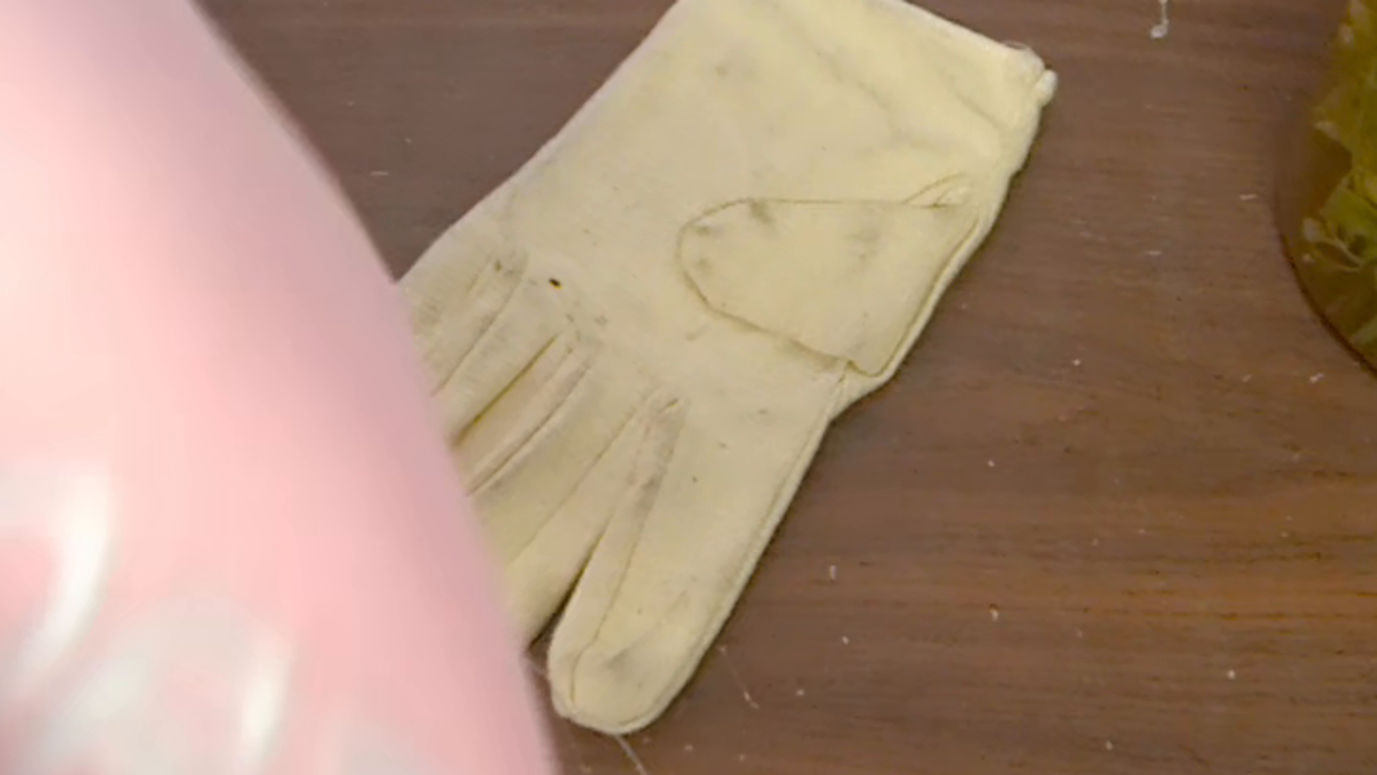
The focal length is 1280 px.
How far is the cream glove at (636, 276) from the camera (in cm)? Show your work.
Actual size ≈ 12.4 cm
Edge pixels: (502, 187), (838, 411)
Size in pixels = √((838 − 502)² + (411 − 187)²) = 404 px
Distance from the camera = focal length × actual size / size in pixels = 1280 × 12.4 / 404 = 39.3 cm
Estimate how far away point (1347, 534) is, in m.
0.347
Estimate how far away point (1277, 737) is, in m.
0.317
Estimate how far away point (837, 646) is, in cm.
33.0
